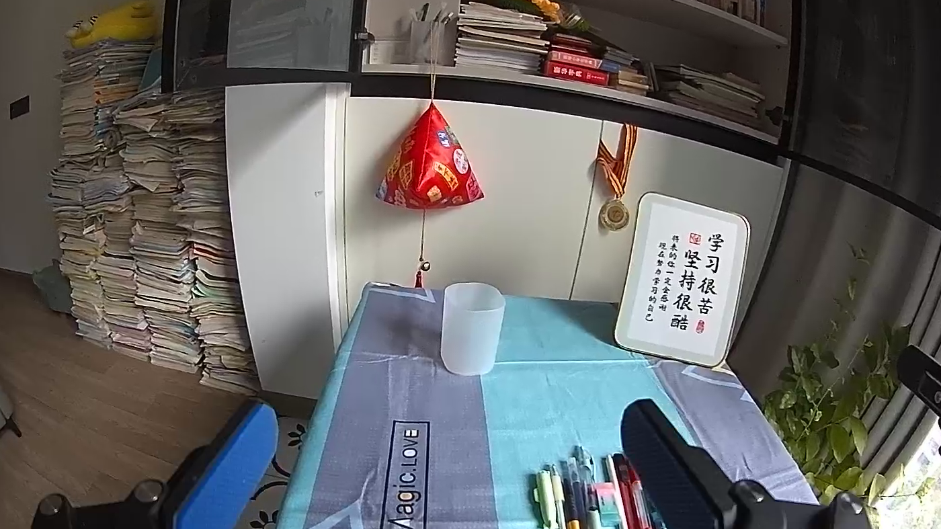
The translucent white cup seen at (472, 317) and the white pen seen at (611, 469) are 226 millimeters apart.
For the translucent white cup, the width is 69 millimeters.
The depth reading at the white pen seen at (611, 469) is 370 millimeters.
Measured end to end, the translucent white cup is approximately 115 millimeters.
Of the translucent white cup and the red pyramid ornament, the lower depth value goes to the translucent white cup.
